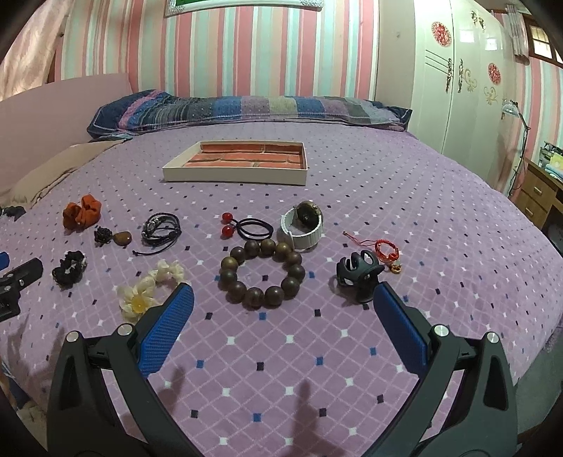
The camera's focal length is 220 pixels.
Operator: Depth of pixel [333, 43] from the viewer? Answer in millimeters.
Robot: 1338
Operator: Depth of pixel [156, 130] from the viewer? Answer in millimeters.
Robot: 1065
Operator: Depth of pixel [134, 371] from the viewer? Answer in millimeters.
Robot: 43
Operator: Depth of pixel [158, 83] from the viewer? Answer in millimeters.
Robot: 1410
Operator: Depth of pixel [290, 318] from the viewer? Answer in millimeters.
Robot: 195
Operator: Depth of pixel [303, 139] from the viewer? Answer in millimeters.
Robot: 778
